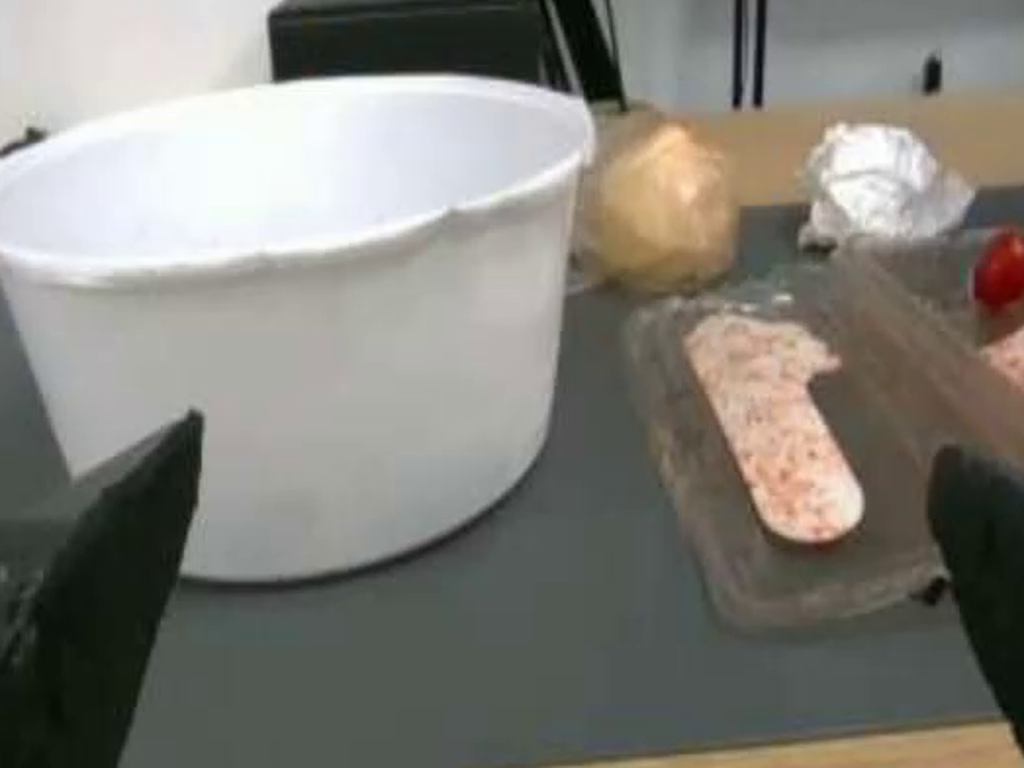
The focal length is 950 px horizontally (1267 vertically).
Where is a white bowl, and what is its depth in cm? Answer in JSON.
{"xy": [306, 298], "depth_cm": 26.7}
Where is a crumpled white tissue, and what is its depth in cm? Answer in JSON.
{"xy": [884, 183], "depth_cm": 51.4}
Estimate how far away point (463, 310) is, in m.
0.29
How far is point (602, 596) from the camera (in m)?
0.30
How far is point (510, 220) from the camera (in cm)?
29.4
